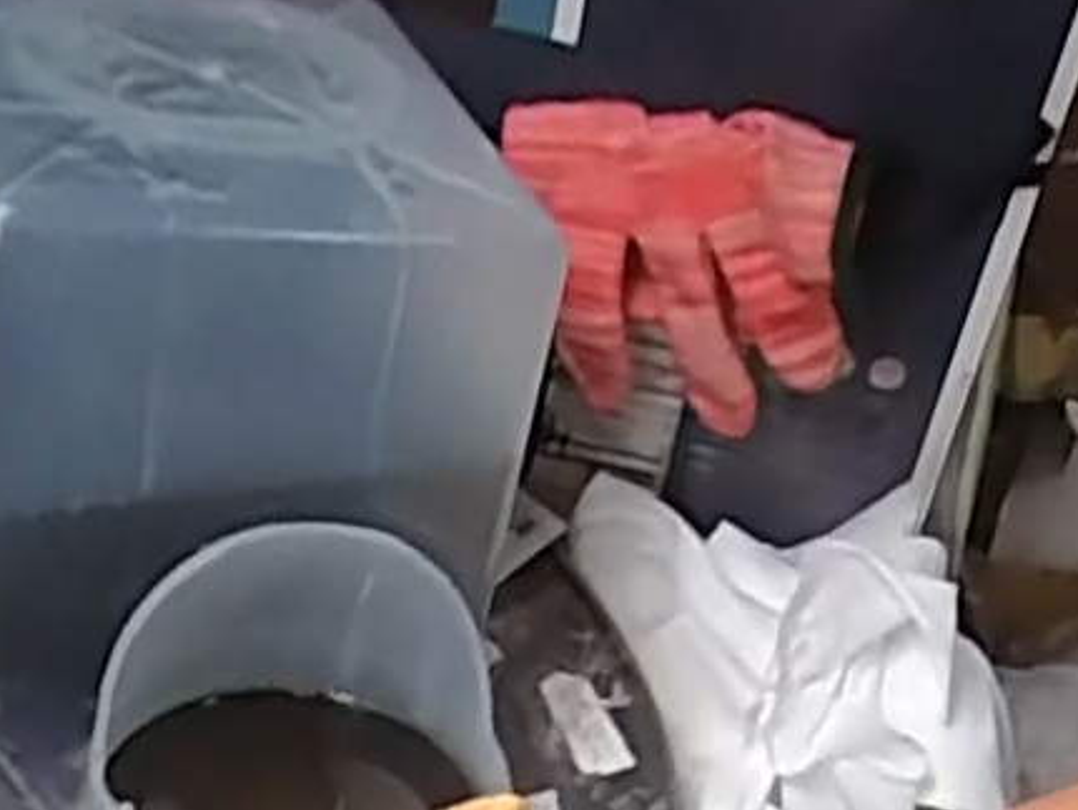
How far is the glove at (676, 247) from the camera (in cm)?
50.2
